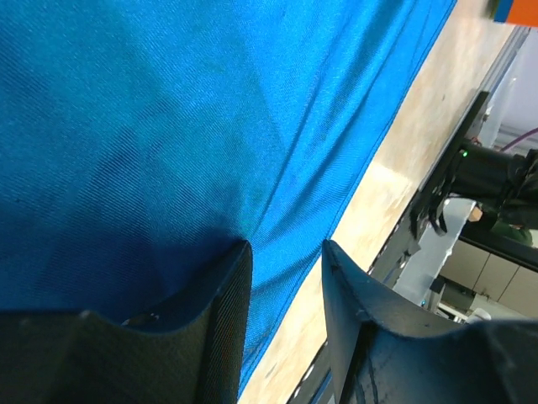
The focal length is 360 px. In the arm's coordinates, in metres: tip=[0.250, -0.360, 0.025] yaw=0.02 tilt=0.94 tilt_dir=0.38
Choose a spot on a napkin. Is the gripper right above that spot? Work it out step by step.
Napkin: pixel (133, 126)
Going straight down, the gripper lands at: (257, 234)
Gap right in the picture: about -0.045 m
Gap up in the picture: about 0.063 m
Picture right, in the arm's axes = (cos(yaw), sin(yaw)) = (cos(0.02), sin(0.02)) = (1.000, 0.020)
Picture up, in the arm's axes = (-sin(yaw), cos(yaw)) = (-0.020, 1.000)
Move = gap right * picture right + gap up * picture up = -0.045 * (1.000, 0.020) + 0.063 * (-0.020, 1.000) = (-0.046, 0.062) m
New position = tip + move = (0.250, -0.360) + (-0.046, 0.062) = (0.204, -0.298) m
Length of the move = sqrt((-0.046)^2 + 0.062^2) = 0.077 m
Lined up (within 0.02 m)? 0.077 >= 0.02, so no
